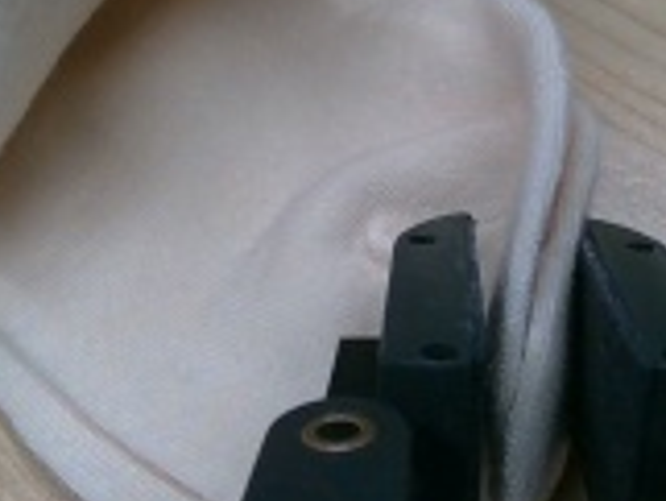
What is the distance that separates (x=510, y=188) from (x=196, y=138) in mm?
45

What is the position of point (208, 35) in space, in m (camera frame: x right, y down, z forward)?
(-0.018, -0.032, 0.139)

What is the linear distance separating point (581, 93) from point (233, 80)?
0.05 m

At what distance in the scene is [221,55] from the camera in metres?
0.14

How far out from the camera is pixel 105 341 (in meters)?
0.11

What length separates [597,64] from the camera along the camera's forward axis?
0.440 ft

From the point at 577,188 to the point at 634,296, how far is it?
27 mm

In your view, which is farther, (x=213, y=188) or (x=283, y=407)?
(x=213, y=188)

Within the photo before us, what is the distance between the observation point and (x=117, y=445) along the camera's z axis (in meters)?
0.10

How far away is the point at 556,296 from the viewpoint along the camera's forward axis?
0.301 feet

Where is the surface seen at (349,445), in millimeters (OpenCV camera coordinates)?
(1, 14, 67)

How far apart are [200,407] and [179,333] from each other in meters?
0.01

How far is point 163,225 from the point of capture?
11.9cm

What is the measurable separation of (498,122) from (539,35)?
0.040 feet

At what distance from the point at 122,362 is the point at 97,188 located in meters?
0.03

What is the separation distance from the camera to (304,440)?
0.221 feet

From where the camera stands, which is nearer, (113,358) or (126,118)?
(113,358)

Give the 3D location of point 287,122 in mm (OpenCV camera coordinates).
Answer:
(-6, -18, 127)

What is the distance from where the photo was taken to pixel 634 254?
0.09 m

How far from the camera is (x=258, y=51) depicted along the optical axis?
0.446 ft

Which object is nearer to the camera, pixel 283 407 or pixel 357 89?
pixel 283 407
